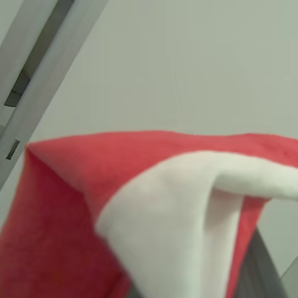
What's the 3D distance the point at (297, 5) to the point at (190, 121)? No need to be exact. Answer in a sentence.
They're about 30 cm apart.
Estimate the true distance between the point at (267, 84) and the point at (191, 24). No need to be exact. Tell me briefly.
Around 22 cm, point to point.
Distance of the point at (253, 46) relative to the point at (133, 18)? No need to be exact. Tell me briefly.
Just about 24 cm.
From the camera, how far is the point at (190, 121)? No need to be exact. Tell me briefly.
57 cm from the camera.
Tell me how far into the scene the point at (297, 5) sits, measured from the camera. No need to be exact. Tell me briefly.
About 53 cm from the camera.
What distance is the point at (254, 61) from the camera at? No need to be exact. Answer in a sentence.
The camera is 56 cm from the point at (254, 61).
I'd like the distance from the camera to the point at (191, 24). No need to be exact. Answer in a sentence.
I'd estimate 49 cm.
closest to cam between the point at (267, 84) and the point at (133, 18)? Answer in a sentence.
The point at (133, 18) is nearer.
